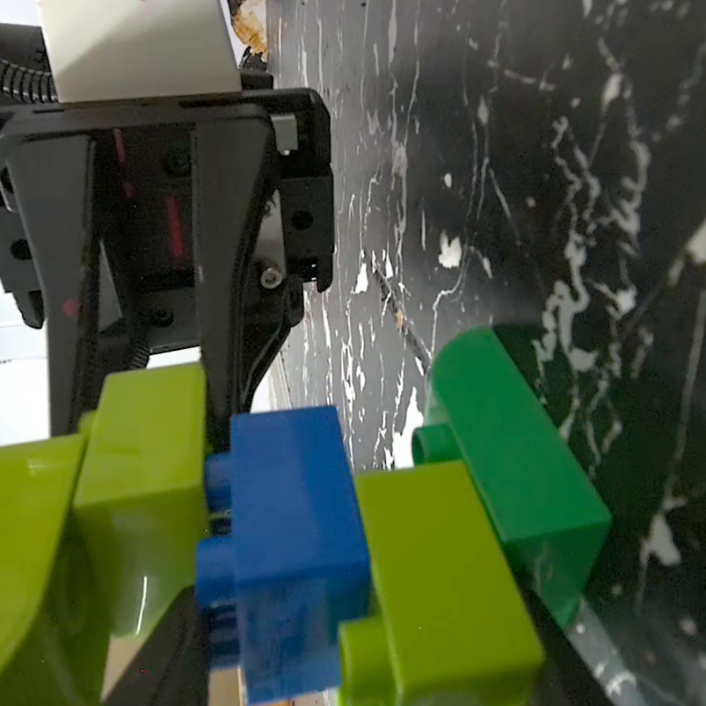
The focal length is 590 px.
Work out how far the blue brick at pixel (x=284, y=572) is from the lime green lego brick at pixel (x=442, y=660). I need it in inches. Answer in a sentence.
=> In the real scene, the blue brick at pixel (x=284, y=572) and the lime green lego brick at pixel (x=442, y=660) are separated by 0.8 inches, point to point.
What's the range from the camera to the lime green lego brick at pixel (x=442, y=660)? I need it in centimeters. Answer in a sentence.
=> The lime green lego brick at pixel (x=442, y=660) lies at roughly 6.4 centimeters from the camera.
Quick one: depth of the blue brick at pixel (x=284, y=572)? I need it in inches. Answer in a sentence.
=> The camera is separated from the blue brick at pixel (x=284, y=572) by 2.8 inches.
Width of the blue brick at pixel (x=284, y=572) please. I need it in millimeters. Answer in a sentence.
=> To grasp the blue brick at pixel (x=284, y=572), the gripper must open about 21 millimeters.
